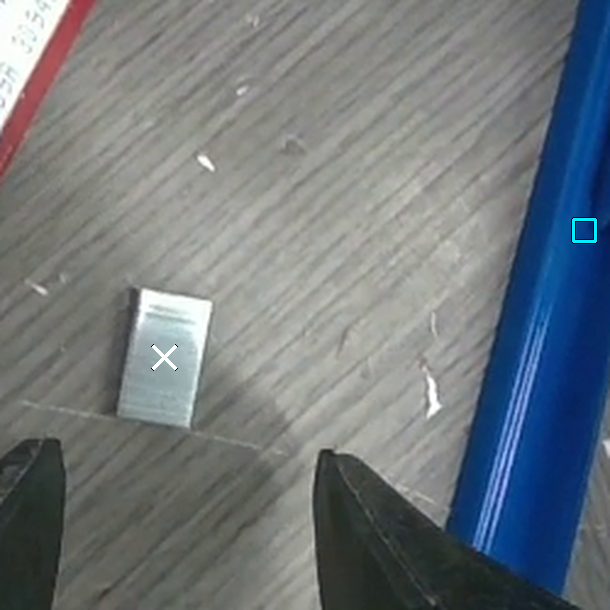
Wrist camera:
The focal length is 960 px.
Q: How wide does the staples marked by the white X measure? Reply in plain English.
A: Something like 1.3 cm.
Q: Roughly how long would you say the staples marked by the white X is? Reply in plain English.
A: It comes to about 2.1 cm.
